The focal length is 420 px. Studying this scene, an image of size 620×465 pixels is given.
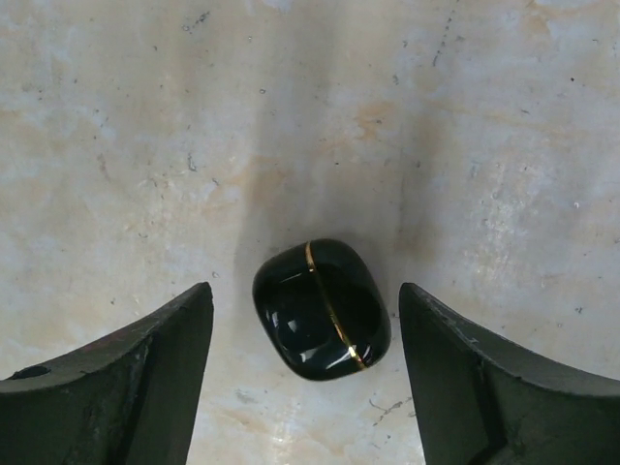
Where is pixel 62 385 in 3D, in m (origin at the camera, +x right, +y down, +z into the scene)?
(-0.038, 0.023, 0.064)

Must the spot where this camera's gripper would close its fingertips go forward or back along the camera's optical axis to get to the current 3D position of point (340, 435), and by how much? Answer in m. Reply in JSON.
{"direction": "forward", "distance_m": 0.037}

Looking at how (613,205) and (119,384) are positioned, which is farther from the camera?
(613,205)

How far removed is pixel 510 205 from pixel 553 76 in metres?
0.04

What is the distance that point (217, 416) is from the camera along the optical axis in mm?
196

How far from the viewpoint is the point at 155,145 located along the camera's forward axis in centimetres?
16.8

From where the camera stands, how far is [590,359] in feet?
0.52

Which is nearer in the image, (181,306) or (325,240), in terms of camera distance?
(181,306)

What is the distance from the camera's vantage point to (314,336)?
0.14 meters

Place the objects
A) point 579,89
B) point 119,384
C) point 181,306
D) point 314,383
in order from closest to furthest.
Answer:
point 119,384
point 181,306
point 579,89
point 314,383

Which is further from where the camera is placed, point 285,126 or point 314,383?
point 314,383

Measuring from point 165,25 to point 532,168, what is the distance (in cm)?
14.2

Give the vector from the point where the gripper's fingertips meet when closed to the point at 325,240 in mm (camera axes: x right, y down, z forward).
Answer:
(7, -18, 7)

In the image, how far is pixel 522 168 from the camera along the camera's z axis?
145 mm

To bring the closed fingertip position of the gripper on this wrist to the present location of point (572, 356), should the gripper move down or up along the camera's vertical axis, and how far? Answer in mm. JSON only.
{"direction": "down", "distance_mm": 26}

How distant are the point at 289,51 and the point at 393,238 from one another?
78 mm

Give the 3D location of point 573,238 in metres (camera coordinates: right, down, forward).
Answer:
(0.095, 0.002, 0.148)

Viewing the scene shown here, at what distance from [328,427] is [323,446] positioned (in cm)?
1.1

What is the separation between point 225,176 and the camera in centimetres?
16.6

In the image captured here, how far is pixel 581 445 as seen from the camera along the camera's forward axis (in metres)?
0.05

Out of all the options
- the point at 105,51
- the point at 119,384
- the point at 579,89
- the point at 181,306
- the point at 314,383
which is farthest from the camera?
the point at 314,383

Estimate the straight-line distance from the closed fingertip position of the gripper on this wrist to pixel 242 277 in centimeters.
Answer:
3.8

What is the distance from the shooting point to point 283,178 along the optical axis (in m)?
0.16

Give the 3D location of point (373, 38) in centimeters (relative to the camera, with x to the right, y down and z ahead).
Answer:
(2.2, -6.7, 14.3)

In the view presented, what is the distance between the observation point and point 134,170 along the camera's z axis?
0.17 meters

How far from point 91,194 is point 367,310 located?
0.410ft

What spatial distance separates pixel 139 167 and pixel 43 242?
62 millimetres
